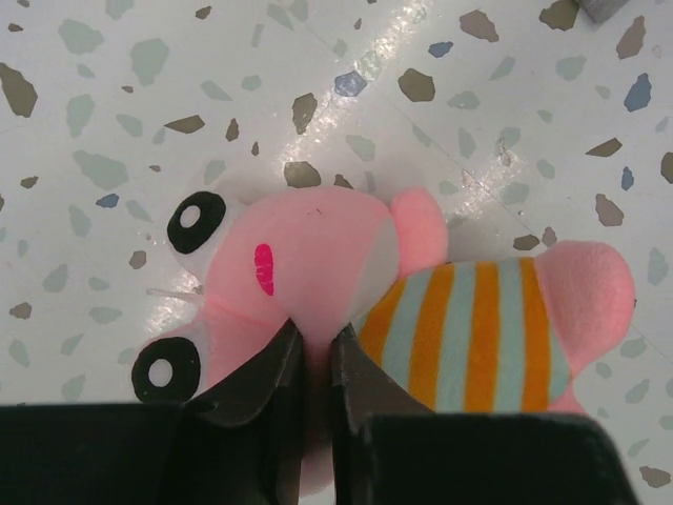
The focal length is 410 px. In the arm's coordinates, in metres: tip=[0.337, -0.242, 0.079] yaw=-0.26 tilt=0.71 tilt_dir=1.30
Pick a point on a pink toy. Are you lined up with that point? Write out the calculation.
Pink toy: pixel (309, 257)
Going straight down, the gripper lands at: (320, 323)
Offset right in the picture ≈ -0.003 m
Offset up in the picture ≈ 0.026 m
Picture right, in the arm's axes = (cos(yaw), sin(yaw)) = (cos(-0.26), sin(-0.26)) = (0.966, -0.257)
Picture up, in the arm's axes = (-sin(yaw), cos(yaw)) = (0.257, 0.966)
Move = offset right × picture right + offset up × picture up = -0.003 × (0.966, -0.257) + 0.026 × (0.257, 0.966) = (0.004, 0.026) m
New position = tip + move = (0.337, -0.242) + (0.004, 0.026) = (0.341, -0.216) m
Length of the move = √(0.004² + 0.026²) = 0.026 m
Lined up (within 0.02 m)? 0.026 ≥ 0.02, so no
